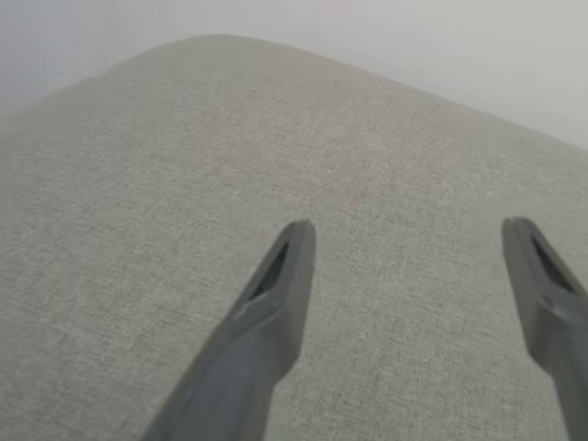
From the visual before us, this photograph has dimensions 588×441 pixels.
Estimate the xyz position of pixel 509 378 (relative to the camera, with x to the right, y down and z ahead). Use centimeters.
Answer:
(9.6, 7.3, 20.4)

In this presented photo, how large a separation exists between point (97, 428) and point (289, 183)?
15.0cm

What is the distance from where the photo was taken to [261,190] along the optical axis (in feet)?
0.920

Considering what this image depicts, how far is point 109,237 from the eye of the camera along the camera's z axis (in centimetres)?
25.0

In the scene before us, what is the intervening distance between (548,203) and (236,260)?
0.673ft

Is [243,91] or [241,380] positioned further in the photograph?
[243,91]

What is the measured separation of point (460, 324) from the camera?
8.76 inches

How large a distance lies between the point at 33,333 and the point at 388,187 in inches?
7.36

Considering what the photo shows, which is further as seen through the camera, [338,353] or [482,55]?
[482,55]

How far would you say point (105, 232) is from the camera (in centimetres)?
25.3

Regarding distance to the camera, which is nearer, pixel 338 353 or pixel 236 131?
pixel 338 353

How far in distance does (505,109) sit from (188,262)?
1.572ft

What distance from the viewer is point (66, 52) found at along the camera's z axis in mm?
754

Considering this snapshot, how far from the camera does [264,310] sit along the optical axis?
81 mm

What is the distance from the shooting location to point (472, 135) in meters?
0.349

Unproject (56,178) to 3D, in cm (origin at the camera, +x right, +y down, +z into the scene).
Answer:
(-12.2, -2.4, 28.0)

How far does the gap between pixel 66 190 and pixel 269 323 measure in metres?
0.226

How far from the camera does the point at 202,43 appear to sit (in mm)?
449

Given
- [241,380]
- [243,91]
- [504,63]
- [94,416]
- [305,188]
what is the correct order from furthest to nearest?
[504,63] > [243,91] > [305,188] > [94,416] > [241,380]

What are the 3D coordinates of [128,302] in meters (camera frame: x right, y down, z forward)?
(-0.068, 0.034, 0.225)

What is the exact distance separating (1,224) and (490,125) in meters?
0.326

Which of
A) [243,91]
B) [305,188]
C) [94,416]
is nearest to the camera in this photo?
[94,416]

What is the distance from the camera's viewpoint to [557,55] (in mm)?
497
